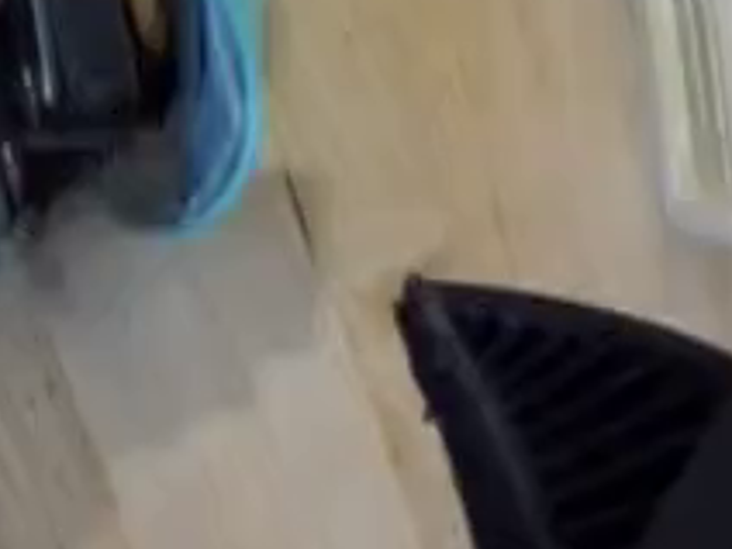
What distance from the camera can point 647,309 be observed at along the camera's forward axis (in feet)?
1.56

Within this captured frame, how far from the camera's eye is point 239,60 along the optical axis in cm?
31.4

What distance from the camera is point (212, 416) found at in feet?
1.38

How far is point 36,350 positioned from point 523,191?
6.82 inches

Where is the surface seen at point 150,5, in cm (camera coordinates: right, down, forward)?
(-6.2, -7.9, 36.2)

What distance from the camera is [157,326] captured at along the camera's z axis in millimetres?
406

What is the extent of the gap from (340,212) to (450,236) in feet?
0.13

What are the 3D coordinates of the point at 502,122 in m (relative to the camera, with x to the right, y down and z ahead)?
(0.044, -0.051, 0.439)

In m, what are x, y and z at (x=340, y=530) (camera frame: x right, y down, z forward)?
(-0.010, 0.088, 0.446)

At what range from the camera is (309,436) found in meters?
0.43

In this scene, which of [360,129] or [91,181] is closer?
[91,181]

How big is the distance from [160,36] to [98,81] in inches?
0.95

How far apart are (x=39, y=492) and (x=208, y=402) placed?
0.206 feet

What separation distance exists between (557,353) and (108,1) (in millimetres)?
230

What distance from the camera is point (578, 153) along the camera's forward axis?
1.486ft

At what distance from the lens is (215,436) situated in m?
0.42

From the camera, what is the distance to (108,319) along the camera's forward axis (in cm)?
39.9

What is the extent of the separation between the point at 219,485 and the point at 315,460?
0.04 metres

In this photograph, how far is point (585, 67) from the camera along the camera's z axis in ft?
1.47
